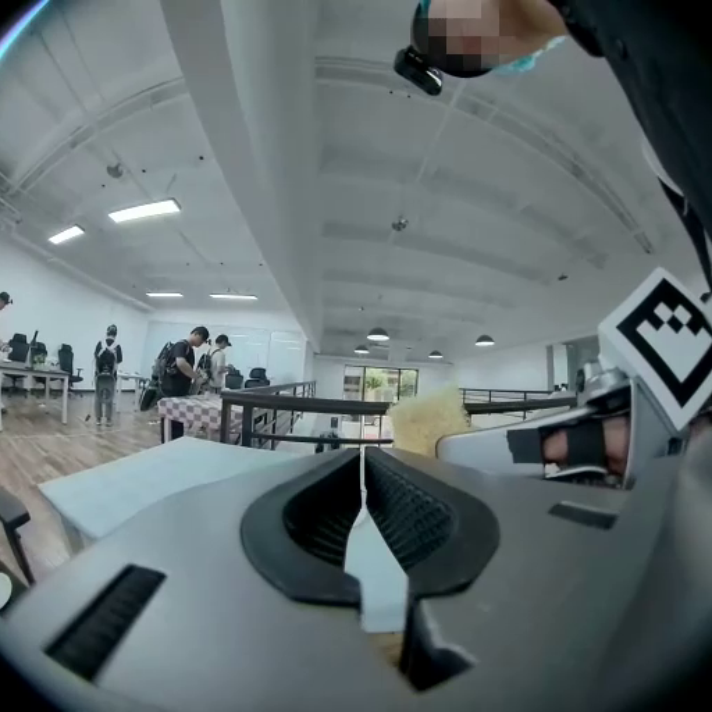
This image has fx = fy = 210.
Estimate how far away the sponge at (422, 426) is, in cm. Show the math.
Physical size ≈ 6.8 cm
Edge pixels: (392, 436), (467, 412)
Apparent size = √((467 − 392)² + (436 − 412)²) = 79 px
Depth = focal length × physical size / apparent size = 210 × 6.8 / 79 = 18.1 cm
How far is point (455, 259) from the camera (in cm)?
392.8
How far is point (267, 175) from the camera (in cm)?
100.2
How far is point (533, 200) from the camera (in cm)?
219.3
